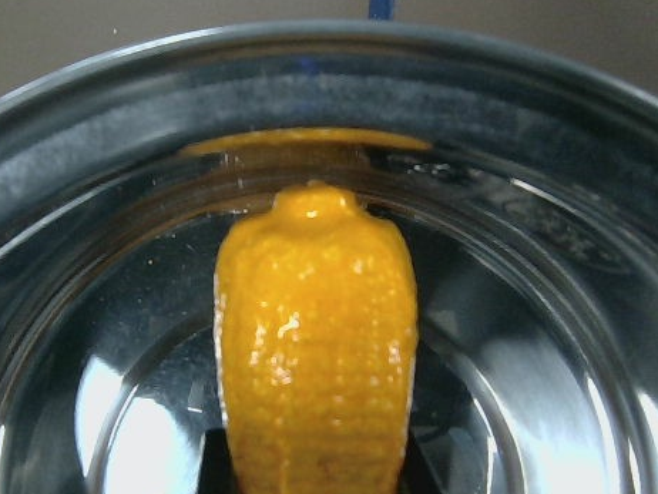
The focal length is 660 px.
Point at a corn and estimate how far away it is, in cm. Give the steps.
Position in the image: (316, 375)
Edge pixels: (218, 376), (413, 376)
Size in the image = 413 - 218 = 195 px
Physical size ≈ 4.1 cm
Depth = focal length · physical size / size in the image = 660 · 4.1 / 195 = 13.9 cm
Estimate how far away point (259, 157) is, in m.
0.153
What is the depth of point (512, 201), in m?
0.156
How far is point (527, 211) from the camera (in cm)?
15.8
